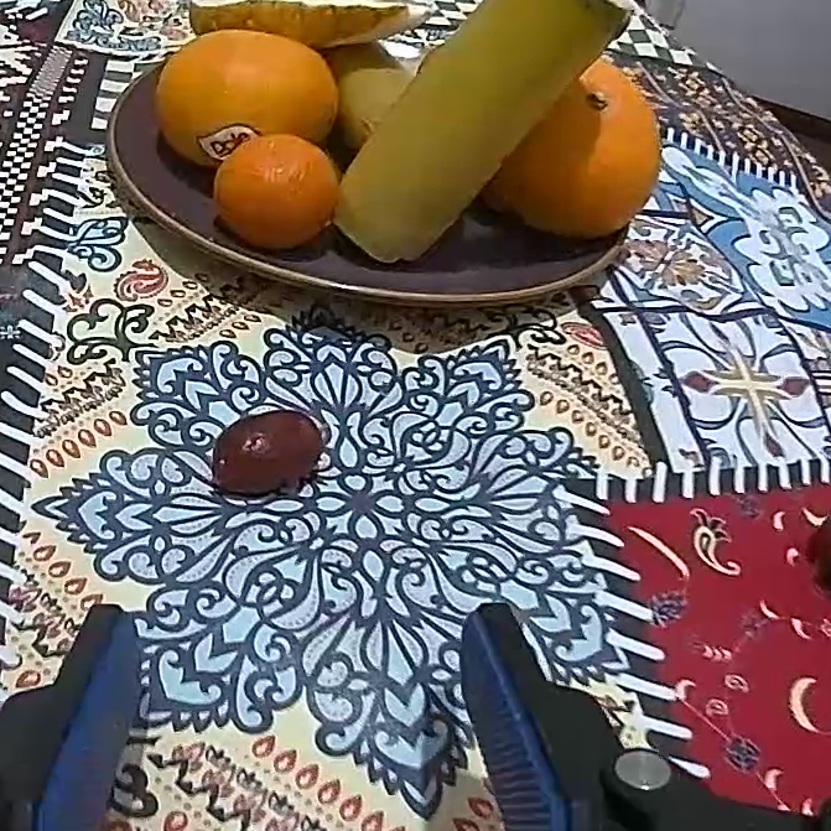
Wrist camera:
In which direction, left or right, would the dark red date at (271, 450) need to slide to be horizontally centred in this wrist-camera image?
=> Right
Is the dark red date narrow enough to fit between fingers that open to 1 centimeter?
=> Nope
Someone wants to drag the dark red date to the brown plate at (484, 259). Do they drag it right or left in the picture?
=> Right
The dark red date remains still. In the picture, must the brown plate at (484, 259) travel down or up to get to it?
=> Down
